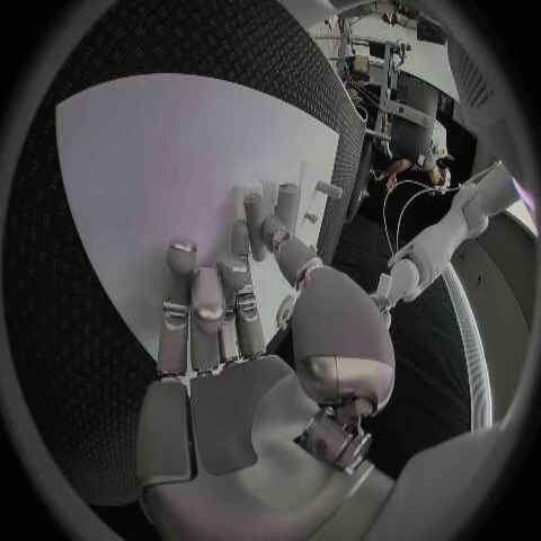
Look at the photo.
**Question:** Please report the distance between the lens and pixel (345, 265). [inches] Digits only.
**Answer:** 52.1

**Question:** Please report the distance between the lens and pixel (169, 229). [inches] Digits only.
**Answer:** 3.4

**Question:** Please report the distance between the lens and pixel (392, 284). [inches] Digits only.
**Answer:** 12.4

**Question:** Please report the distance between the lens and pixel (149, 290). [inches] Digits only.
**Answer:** 3.5

